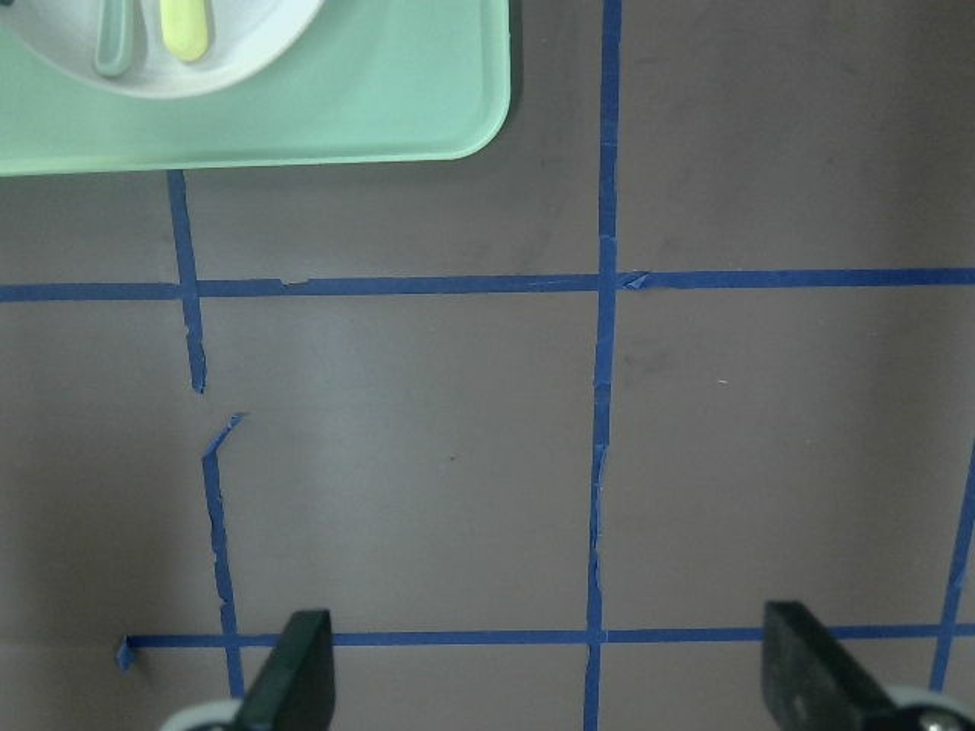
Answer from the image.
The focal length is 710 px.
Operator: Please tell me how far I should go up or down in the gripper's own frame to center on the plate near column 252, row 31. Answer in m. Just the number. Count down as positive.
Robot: -0.213
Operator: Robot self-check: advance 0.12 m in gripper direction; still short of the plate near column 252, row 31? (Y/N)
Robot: Y
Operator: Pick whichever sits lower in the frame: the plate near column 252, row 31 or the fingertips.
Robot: the fingertips
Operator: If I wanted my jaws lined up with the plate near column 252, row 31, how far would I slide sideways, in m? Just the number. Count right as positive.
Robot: -0.140
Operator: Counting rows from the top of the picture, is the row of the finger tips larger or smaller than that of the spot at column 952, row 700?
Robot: smaller
